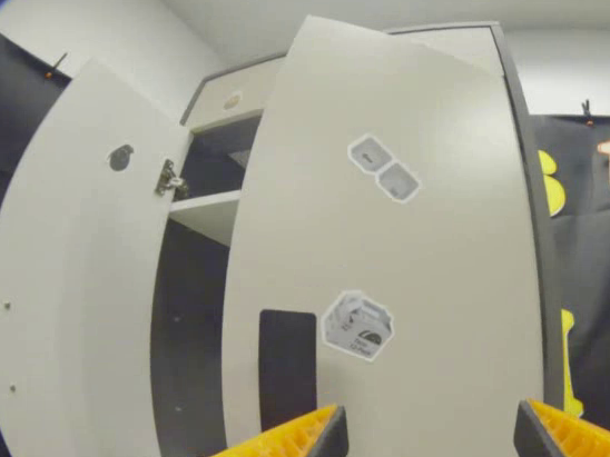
Q1. Report the depth value at pixel <537, 101>.
A1. Approximately 35.9 in

Q2. Along the viewing direction, how far away is pixel <119, 315>?
A2. Approximately 16.5 in

Q3. From this vantage point, how far off is pixel <548, 90>?
A3. Approximately 35.8 in

Q4. what is distance between pixel <160, 132> and pixel <468, 359>
A4. Approximately 20.6 in

Q5. What is the distance between the camera and pixel <468, 359>?
A5. Approximately 9.2 in

Q6. How far off is pixel <160, 132> from whoever took this picture?
A6. Approximately 19.8 in

Q7. How far apart, point to point, are pixel <119, 315> and pixel <537, 101>?
A7. Approximately 48.8 in

